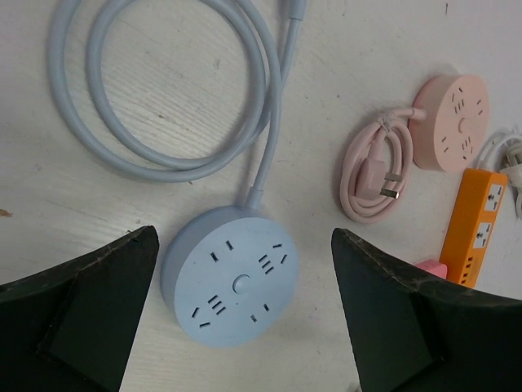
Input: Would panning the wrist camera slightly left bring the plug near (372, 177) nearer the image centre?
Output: No.
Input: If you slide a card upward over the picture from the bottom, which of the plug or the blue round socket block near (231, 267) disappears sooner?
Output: The blue round socket block.
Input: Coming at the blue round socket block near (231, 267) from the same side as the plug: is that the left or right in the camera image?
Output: Right.
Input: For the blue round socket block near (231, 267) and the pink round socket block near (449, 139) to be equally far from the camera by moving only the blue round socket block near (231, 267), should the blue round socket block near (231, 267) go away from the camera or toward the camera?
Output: Away from the camera.
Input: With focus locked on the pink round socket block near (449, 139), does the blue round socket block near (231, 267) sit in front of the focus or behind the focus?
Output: In front of the focus.
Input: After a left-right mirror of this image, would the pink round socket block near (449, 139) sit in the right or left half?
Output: Left.
